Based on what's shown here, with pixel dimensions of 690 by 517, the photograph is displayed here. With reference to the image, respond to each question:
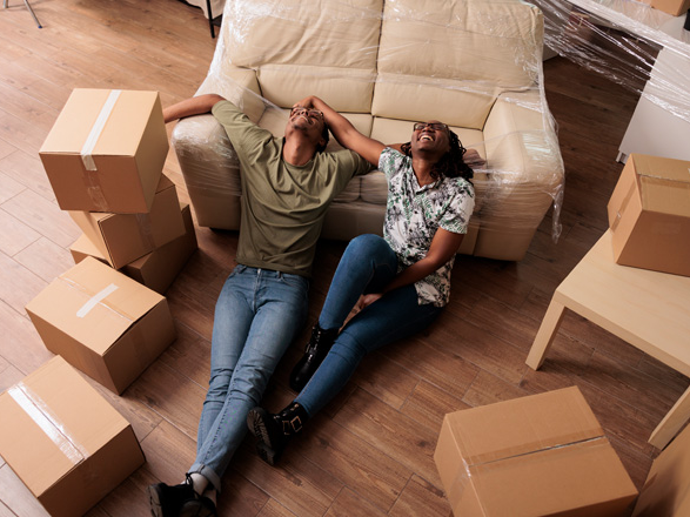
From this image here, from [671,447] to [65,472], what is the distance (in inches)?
61.5

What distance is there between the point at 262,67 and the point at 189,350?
1147 millimetres

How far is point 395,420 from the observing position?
180 centimetres

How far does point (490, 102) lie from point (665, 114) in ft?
2.73

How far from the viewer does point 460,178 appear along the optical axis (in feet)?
5.93

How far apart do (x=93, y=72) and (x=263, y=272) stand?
1946mm

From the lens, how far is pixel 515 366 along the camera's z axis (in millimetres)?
1963

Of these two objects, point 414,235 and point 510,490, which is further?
point 414,235

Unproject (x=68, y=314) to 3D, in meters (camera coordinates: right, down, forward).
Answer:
(-0.84, 0.17, 1.77)

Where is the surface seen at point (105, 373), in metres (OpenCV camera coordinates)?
(-0.72, 0.35, 1.76)

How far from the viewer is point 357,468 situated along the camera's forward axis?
1.69m

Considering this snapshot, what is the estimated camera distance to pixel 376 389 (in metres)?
1.88

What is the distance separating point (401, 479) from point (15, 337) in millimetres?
1357

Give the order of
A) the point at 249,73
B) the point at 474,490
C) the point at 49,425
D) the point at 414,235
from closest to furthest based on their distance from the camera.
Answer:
the point at 474,490
the point at 49,425
the point at 414,235
the point at 249,73

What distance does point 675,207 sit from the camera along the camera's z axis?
157 cm

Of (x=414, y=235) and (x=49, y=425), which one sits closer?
(x=49, y=425)

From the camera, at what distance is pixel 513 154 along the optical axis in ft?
6.56

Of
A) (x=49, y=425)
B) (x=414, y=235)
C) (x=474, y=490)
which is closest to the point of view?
(x=474, y=490)

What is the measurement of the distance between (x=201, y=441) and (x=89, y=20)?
3017 millimetres

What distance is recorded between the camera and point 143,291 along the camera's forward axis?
1.84 metres

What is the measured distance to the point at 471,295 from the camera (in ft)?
7.14

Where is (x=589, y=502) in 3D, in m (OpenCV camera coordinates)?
(0.56, 0.56, 1.32)

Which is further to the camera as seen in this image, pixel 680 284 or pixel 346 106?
pixel 346 106
